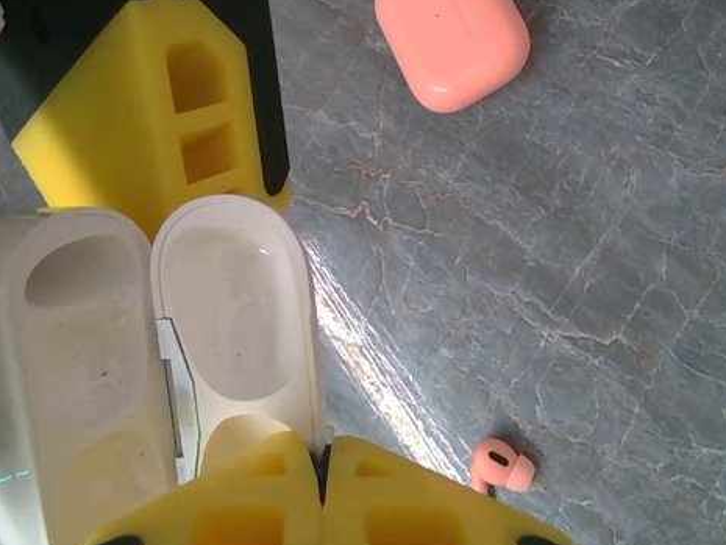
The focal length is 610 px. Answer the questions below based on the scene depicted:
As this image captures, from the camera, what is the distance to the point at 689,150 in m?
0.20

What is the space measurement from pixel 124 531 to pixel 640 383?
0.609 feet

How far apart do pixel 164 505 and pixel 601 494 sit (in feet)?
0.61

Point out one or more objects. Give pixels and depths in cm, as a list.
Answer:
- shut pink case (451, 22): 20.6 cm

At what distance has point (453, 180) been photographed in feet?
0.77

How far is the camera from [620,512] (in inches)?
8.46

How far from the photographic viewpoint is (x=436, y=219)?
238mm

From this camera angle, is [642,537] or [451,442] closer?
[642,537]

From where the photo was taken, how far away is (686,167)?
0.20 metres

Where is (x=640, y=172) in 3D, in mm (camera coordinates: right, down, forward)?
(91, -33, 203)

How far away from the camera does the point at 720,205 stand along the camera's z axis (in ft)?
0.63

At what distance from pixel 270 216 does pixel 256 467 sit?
0.03 metres

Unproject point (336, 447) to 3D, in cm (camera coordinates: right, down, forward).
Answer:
(-0.4, 2.4, 8.6)

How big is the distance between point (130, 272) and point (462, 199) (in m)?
0.17

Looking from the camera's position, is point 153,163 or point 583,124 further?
point 583,124

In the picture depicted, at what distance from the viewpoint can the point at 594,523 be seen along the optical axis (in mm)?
220

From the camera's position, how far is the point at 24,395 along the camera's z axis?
7.9 centimetres

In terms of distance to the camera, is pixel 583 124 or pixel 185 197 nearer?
pixel 185 197
